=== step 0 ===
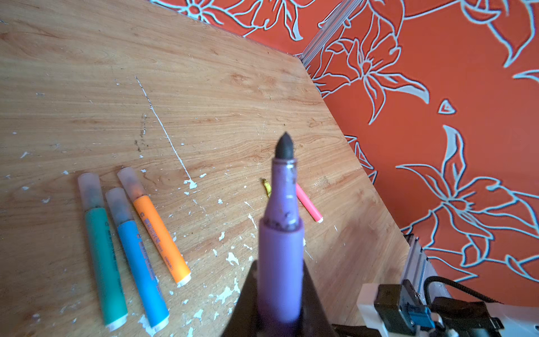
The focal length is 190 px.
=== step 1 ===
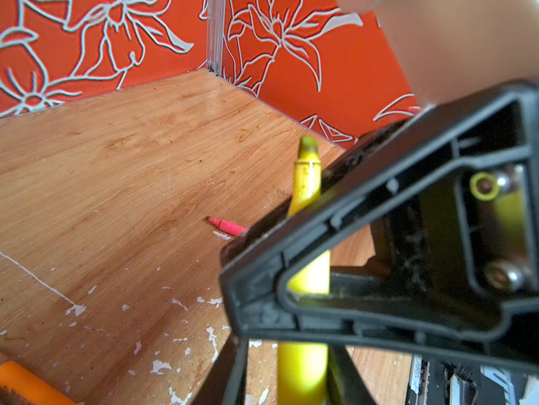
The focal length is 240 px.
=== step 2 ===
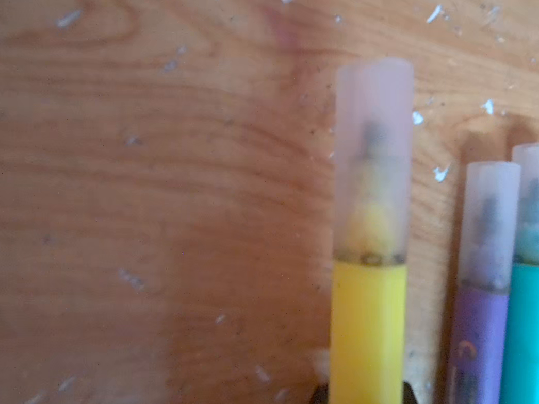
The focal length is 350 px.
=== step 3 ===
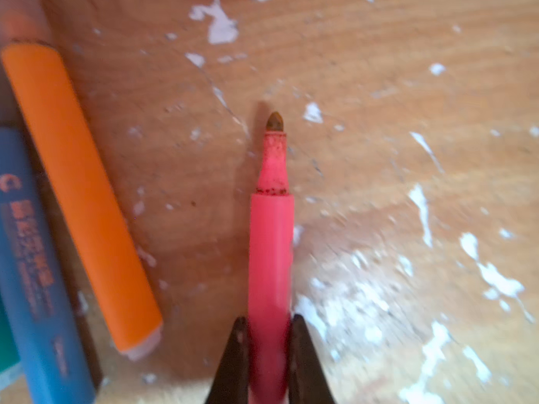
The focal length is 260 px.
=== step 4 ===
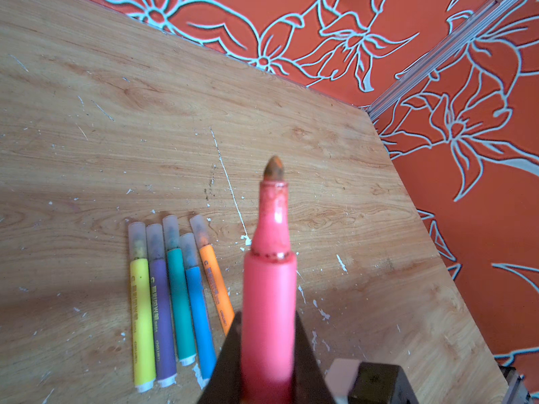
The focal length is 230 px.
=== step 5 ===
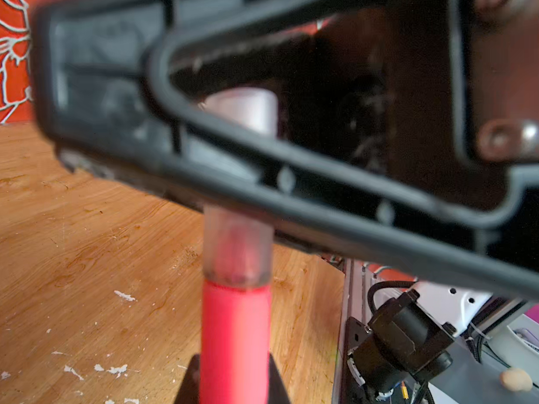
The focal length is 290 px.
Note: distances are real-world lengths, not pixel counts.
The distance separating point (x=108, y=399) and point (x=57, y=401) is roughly 45 millimeters.
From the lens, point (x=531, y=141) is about 50 millimeters away.
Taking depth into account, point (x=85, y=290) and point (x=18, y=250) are 100 millimeters apart.
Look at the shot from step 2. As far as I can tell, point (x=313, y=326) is 97 millimeters from the camera.
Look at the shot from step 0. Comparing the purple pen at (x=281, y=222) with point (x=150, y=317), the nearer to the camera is the purple pen at (x=281, y=222).
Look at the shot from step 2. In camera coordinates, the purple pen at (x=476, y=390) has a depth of 88 millimeters.
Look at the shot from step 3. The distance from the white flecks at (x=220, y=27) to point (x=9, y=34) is 64 millimeters.
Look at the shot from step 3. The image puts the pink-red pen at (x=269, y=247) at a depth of 83 millimeters.
